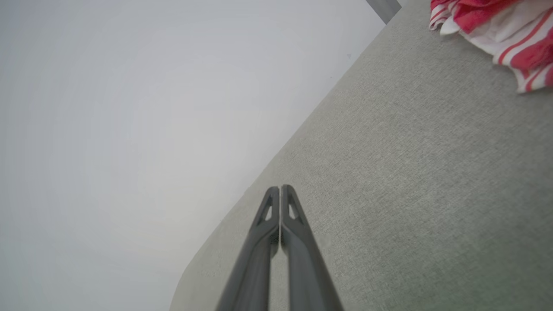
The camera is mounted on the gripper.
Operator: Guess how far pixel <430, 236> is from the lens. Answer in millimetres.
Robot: About 143 mm.
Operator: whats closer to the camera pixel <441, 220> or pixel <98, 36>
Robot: Pixel <441, 220>.
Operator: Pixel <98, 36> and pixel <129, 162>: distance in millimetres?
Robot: About 310 mm.
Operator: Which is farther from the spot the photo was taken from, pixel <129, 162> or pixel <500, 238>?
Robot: Pixel <129, 162>.
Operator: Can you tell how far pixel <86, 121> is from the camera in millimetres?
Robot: About 543 mm.
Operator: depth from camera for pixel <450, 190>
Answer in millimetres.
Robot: About 145 mm.
